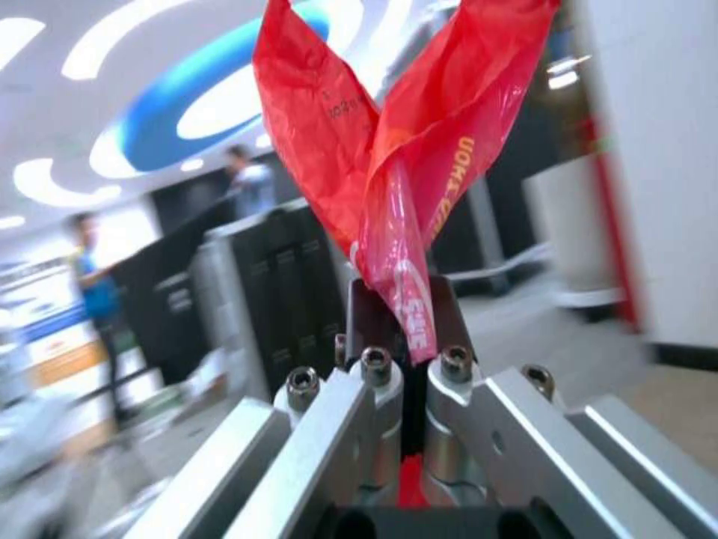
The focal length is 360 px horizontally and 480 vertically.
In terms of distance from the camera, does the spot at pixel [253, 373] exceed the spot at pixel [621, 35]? Yes.
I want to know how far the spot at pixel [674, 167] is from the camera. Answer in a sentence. The distance from the camera to the spot at pixel [674, 167] is 2.8 feet.
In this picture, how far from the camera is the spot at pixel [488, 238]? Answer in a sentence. The z-distance from the camera to the spot at pixel [488, 238] is 7.0 feet.
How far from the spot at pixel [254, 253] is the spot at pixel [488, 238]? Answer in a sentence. distance from the spot at pixel [488, 238] to the spot at pixel [254, 253] is roughly 4.6 feet
